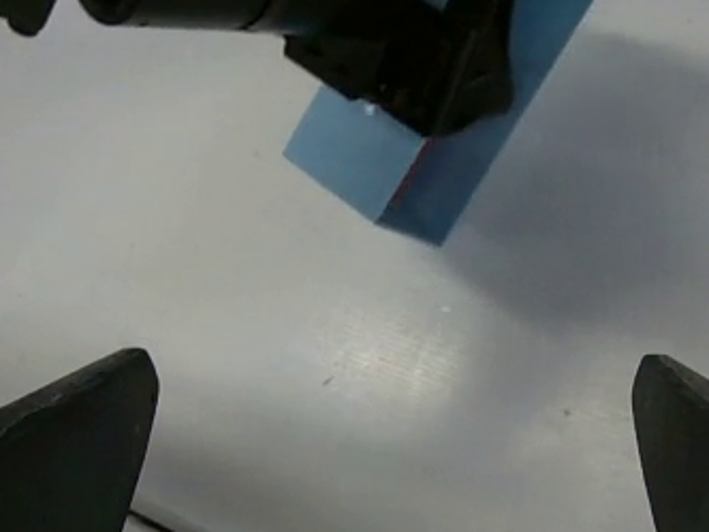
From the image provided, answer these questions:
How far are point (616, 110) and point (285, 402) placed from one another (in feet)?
0.86

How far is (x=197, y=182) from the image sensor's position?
1.989 ft

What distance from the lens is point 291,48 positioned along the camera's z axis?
362 millimetres

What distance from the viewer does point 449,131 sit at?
347 millimetres

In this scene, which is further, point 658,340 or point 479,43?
point 658,340

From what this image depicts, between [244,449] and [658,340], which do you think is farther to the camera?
[244,449]

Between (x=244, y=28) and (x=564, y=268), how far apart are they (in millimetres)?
242

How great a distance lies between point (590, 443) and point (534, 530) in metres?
0.05

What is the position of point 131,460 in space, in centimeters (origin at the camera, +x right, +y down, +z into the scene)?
(-3.7, 3.3, 14.4)

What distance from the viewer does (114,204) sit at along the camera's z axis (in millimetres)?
637

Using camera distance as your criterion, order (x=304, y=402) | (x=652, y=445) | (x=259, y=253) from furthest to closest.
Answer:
(x=259, y=253), (x=304, y=402), (x=652, y=445)

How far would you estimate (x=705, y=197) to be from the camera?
0.44 metres

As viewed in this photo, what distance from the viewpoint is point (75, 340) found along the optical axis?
24.01 inches

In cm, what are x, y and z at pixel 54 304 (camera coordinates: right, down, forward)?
(-21.8, 2.8, 63.0)

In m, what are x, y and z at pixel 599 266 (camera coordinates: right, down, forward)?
(0.135, 0.000, 0.452)

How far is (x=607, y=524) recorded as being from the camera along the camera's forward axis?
1.337 feet

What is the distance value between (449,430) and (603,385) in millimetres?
88

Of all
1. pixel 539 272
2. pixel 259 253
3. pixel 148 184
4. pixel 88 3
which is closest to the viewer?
pixel 88 3

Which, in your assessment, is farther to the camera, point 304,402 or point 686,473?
point 304,402

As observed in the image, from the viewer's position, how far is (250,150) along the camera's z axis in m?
0.59

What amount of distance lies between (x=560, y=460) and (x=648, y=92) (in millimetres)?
215

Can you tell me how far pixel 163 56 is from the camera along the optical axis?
0.67 metres

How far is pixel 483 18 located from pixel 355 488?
277 mm
